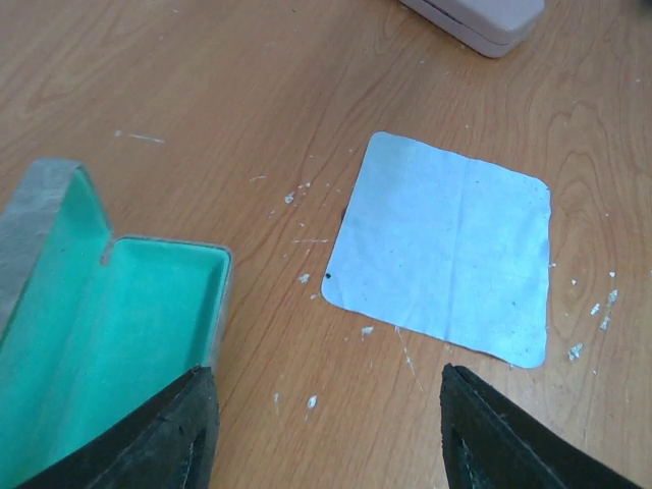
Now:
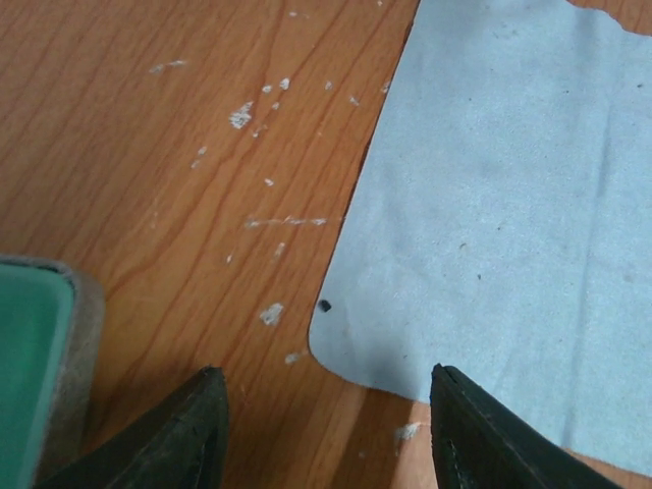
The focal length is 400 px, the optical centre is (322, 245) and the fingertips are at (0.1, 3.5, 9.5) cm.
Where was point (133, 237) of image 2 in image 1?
[244, 246]
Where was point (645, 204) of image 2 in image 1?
[481, 234]
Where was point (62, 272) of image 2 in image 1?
[226, 250]
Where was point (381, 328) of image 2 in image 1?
[354, 286]
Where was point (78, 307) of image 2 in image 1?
[232, 262]
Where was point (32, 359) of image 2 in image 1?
[209, 288]
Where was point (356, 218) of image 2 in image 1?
[341, 239]
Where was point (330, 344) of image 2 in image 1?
[331, 292]
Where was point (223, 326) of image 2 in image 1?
[282, 283]
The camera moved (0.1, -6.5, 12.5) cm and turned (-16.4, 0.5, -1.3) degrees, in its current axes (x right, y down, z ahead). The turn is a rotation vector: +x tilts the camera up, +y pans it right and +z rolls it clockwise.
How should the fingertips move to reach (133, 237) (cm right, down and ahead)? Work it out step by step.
Same point in image 1: (244, 246)
Lens distortion: small
Corrected for the turn = (244, 246) rotated by (16.4, -0.5, 1.3) degrees = (238, 126)
Disparity in y = 126 - 237 = -111 px
Pixels from centre = 126 - 245 = -119 px
Depth = (focal length * move down - pixels from centre * move ahead) / disparity = (400 * (-6.5) - (-119) * 12.5) / (-111) = (-2600 - (-1487.5)) / (-111) = -1112.5 / (-111) = 10.0 cm
Right of the camera = (x - centre x) * depth / focal length = (133 - 322) * 10.0 / 400 = -4.7 cm
Down from the camera = (y - centre y) * depth / focal length = (237 - 245) * 10.0 / 400 = -0.2 cm
From the fingertips = (right, down, depth) - fingertips = (-4.7, -0.2, 10.0) - (0.1, 3.5, 9.5) = (-4.8, -3.7, 0.5) cm
Would the fingertips close on that exact spot? no
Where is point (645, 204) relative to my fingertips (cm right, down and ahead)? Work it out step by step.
Same point in image 1: (481, 234)
Lens distortion: small
Corrected for the turn = (481, 234) rotated by (16.4, -0.5, 1.3) degrees = (486, 119)
Disparity in x = 486 - 645 = -159 px
Pixels from centre = 486 - 322 = 164 px
Depth = (focal length * move right - pixels from centre * move ahead) / disparity = (400 * 0.1 - 164 * 12.5) / (-159) = (40 - 2050) / (-159) = -2010 / (-159) = 12.6 cm
Right of the camera = (x - centre x) * depth / focal length = (645 - 322) * 12.6 / 400 = 10.2 cm
Down from the camera = (y - centre y) * depth / focal length = (204 - 245) * 12.6 / 400 = -1.3 cm
From the fingertips = (right, down, depth) - fingertips = (10.2, -1.3, 12.6) - (0.1, 3.5, 9.5) = (10.1, -4.8, 3.1) cm
Would the fingertips close on that exact spot? no
